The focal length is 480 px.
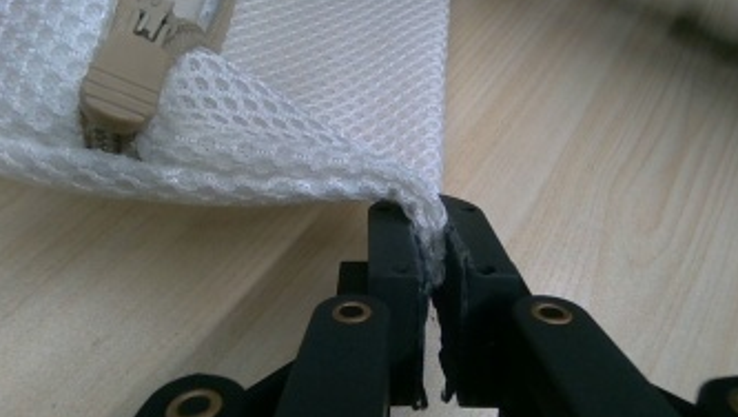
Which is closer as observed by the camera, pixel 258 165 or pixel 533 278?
pixel 258 165

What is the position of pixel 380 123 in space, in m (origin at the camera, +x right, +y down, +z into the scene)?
(0.003, -0.024, 0.136)

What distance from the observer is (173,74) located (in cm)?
10.7

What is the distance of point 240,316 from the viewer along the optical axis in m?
0.115

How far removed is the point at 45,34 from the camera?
0.372ft

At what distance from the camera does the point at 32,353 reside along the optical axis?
4.01 inches

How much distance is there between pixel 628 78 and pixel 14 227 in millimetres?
205

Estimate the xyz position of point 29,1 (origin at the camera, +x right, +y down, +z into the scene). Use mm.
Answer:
(-80, -49, 114)

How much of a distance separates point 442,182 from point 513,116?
1.74 inches

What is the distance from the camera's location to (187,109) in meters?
0.108

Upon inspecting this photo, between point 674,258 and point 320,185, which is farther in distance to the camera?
point 674,258

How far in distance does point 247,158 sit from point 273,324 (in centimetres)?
4.2

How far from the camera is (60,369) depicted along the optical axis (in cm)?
10.2

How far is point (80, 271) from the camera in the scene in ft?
0.364

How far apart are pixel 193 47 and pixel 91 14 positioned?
32 mm

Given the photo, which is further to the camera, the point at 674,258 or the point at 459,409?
the point at 674,258

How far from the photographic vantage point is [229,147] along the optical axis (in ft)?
0.332

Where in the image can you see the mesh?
(331, 83)
